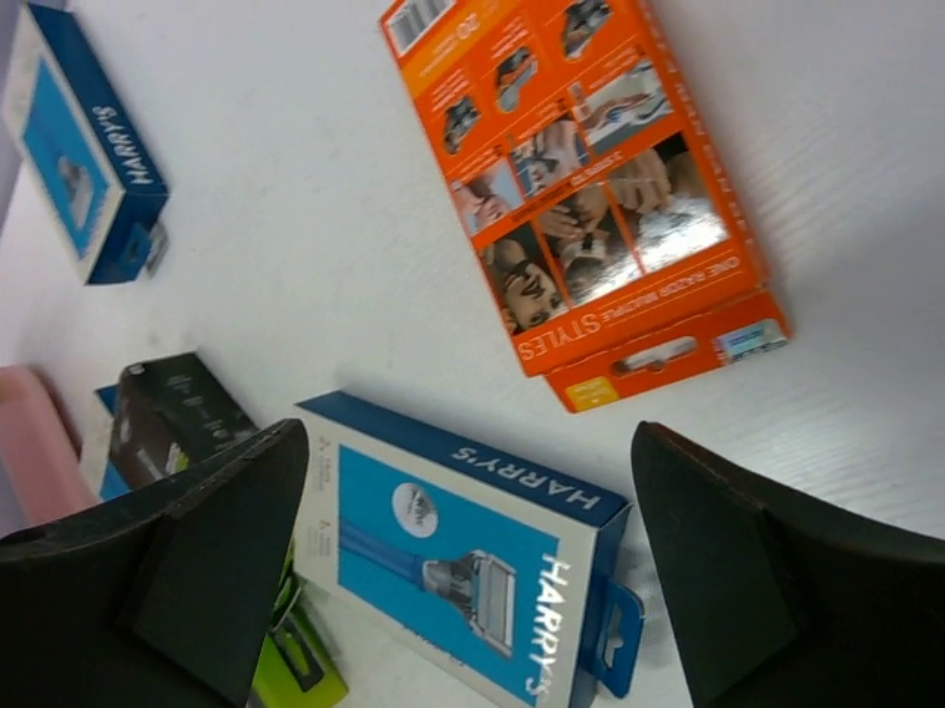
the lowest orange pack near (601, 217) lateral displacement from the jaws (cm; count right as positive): 5.1
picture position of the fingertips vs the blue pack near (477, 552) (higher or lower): higher
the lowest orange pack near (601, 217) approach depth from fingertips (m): 0.092
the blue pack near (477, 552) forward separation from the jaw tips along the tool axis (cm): 2.0
